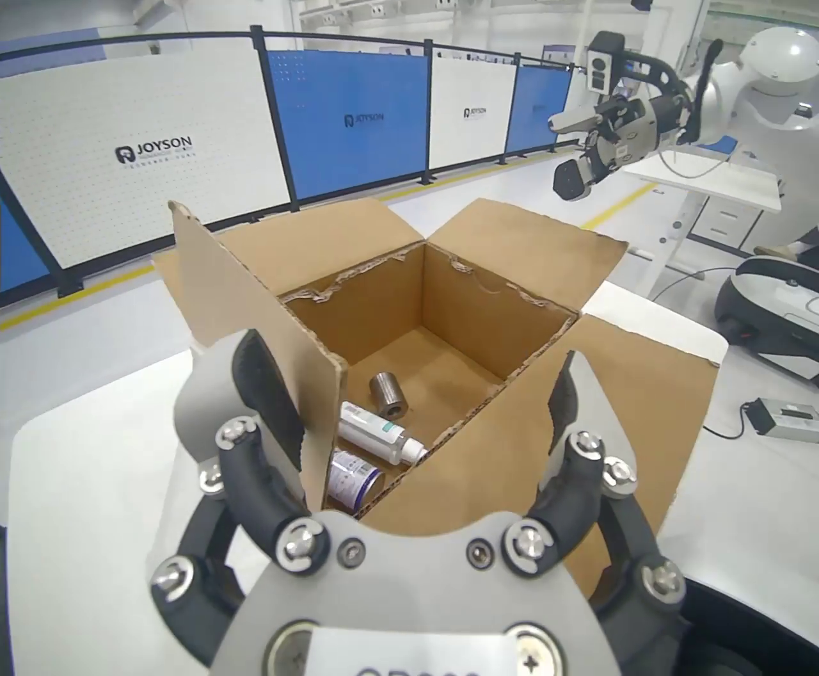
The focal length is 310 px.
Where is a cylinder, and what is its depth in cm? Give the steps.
Position in the image: (390, 395)
Edges: (377, 373), (397, 418)
Span in pixels = √((397 − 377)² + (418 − 373)²) = 49 px
Actual span ≈ 6.4 cm
Depth = focal length × actual span / span in pixels = 310 × 6.4 / 49 = 40.5 cm
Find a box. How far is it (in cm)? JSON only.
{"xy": [525, 257], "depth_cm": 38.5}
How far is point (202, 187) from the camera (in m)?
1.889
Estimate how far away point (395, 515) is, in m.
0.171
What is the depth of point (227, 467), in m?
0.075
